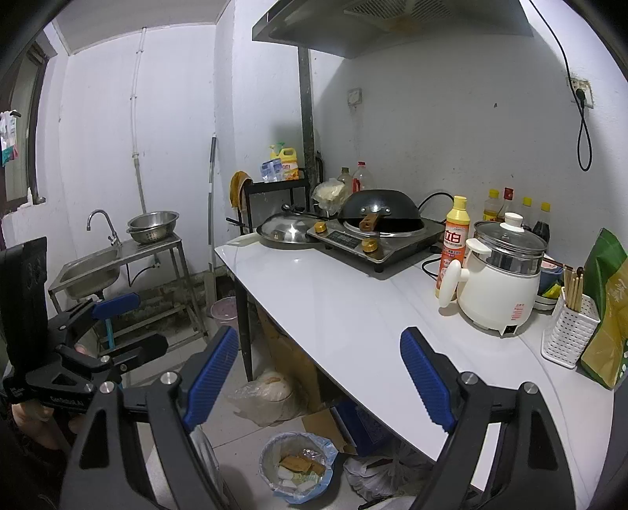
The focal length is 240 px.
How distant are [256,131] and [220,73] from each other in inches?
22.34

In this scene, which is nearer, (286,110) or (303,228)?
(303,228)

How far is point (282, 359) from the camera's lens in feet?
3.292

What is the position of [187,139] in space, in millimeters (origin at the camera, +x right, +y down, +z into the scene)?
(-892, -838, 1306)

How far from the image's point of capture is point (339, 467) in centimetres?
55.1

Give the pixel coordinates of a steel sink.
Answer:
[94,271]

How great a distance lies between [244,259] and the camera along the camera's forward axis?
0.778 meters

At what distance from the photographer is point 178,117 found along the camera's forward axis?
120.5 centimetres

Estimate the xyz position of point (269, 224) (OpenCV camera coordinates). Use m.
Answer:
(-0.189, -0.146, 0.911)

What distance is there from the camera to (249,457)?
28.22 inches

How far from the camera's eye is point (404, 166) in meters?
0.889

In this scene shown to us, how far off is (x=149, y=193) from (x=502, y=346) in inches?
73.28

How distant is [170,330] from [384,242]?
1.611 meters

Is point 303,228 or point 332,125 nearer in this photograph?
point 303,228

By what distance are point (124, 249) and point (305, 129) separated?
115.9 centimetres

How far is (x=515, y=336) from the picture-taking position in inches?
13.72

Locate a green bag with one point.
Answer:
(605, 306)

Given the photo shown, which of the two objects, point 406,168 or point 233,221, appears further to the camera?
point 233,221

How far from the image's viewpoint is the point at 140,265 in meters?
1.345
